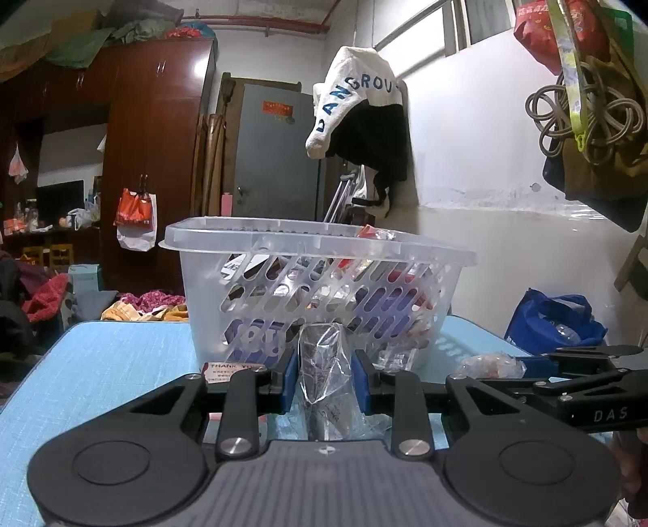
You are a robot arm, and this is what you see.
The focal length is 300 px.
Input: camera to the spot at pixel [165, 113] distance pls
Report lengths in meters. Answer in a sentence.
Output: I'd say 1.77 m.
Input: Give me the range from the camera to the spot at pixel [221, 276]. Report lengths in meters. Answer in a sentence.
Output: The depth is 0.21 m.
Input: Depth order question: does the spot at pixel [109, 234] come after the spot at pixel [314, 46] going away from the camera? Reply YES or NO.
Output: NO
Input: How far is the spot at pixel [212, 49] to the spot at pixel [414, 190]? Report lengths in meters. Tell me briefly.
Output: Somewhere around 2.07 m.
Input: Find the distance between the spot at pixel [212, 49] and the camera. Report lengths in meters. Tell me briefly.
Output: Looks like 1.76 m.
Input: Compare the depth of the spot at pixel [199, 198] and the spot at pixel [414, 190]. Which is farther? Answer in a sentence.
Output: That would be the spot at pixel [199, 198].
